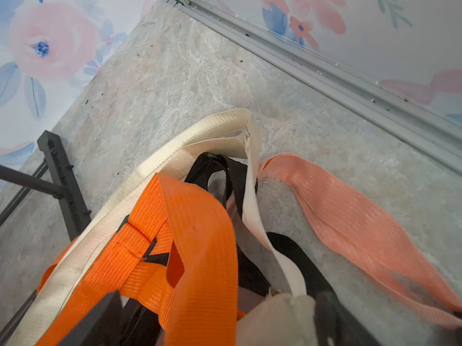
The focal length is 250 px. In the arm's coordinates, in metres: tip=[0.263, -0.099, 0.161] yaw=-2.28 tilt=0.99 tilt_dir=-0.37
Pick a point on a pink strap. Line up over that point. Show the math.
Pink strap: pixel (355, 229)
Going straight down, the gripper lands at: (304, 298)
Gap right in the picture ≈ 0.051 m
Gap up in the picture ≈ 0.049 m
Picture right, in the arm's axes = (cos(yaw), sin(yaw)) = (cos(-2.28), sin(-2.28)) = (-0.651, -0.759)
Picture up, in the arm's axes = (-sin(yaw), cos(yaw)) = (0.759, -0.651)
Move = gap right × picture right + gap up × picture up = 0.051 × (-0.651, -0.759) + 0.049 × (0.759, -0.651) = (0.004, -0.071) m
Target = tip + move = (0.263, -0.099) + (0.004, -0.071) = (0.267, -0.170) m
Length of the move = √(0.004² + (-0.071)²) = 0.071 m
Lined up to begin with (within 0.02 m)? 0.071 ≥ 0.02, so no
